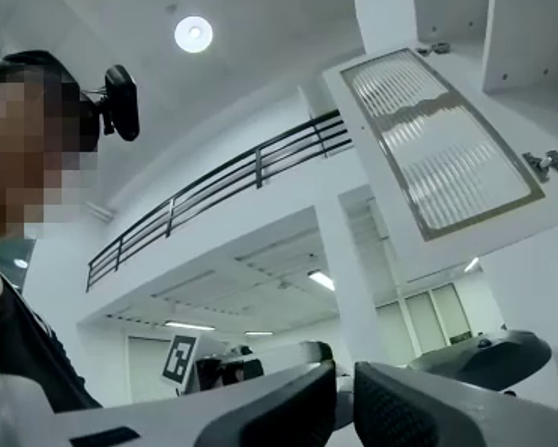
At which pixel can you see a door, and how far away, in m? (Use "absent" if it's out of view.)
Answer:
column 438, row 146, 0.33 meters
